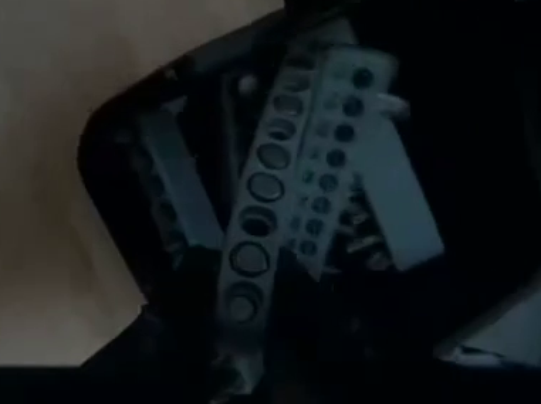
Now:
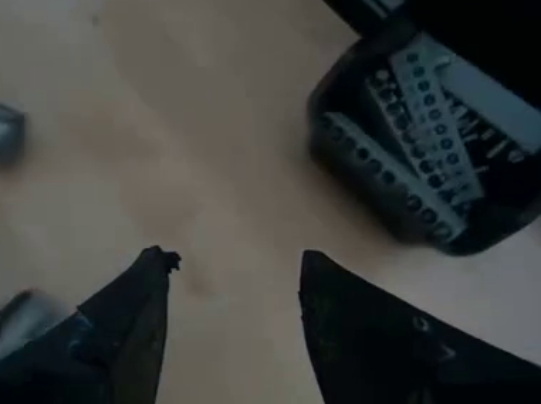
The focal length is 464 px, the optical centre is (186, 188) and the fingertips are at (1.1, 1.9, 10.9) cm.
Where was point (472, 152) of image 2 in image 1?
[335, 247]
